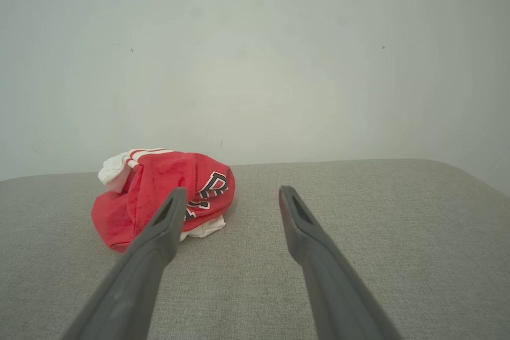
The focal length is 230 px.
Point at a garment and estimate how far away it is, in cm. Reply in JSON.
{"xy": [140, 174], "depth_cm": 22.2}
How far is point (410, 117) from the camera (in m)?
0.555
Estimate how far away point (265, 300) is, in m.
0.206
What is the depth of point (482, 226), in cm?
25.7
